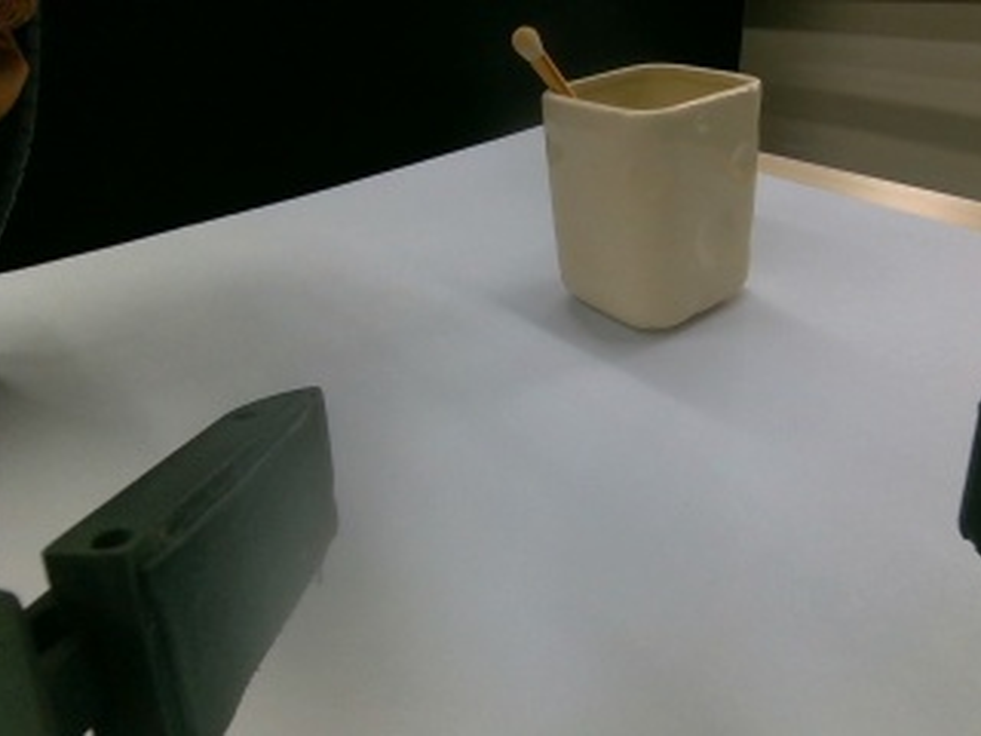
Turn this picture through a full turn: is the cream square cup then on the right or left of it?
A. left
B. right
B.
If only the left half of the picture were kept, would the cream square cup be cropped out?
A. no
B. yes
B.
